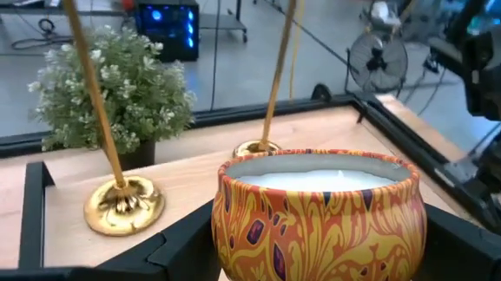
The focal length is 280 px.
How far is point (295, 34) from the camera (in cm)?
356.4
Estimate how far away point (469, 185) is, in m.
0.56
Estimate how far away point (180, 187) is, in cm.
28.6
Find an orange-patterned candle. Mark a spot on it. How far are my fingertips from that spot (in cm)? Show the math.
Where the fingertips would meet: at (306, 204), depth ≈ 11.0 cm
Orange-patterned candle: at (319, 224), depth ≈ 6.2 cm
Forward = object depth - fingertip depth = 6.2 - 11.0 = -4.8 cm
Right of the fingertips ≈ -0.2 cm
Down from the fingertips ≈ -0.4 cm
Total distance = √(forward² + right² + down²) = √((-4.8)² + (-0.2)² + (-0.4)²) = 4.8 cm
